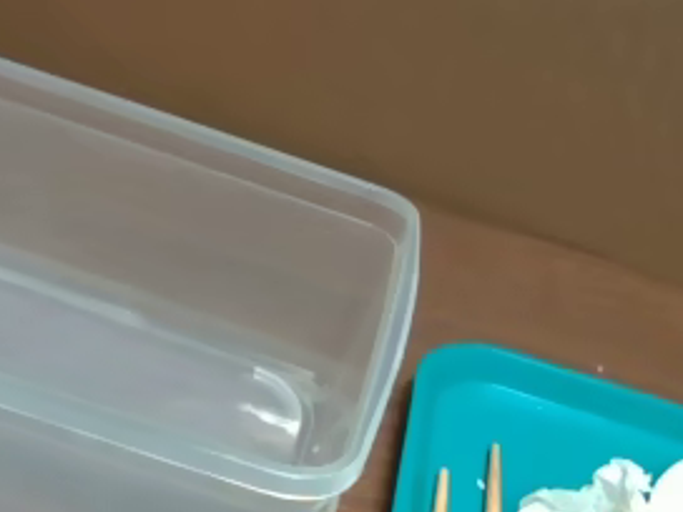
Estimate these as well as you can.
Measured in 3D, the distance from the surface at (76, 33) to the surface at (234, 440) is 38.8 cm.
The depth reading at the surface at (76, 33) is 60.7 cm.
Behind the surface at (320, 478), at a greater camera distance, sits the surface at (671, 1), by 34.1 cm.
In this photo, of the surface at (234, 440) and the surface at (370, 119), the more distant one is the surface at (370, 119).
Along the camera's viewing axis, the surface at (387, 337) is 25.5 cm out.
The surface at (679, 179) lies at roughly 58.9 cm from the camera.
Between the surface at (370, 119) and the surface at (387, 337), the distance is 36.9 cm.
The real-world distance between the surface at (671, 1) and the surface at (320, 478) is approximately 46.4 cm.
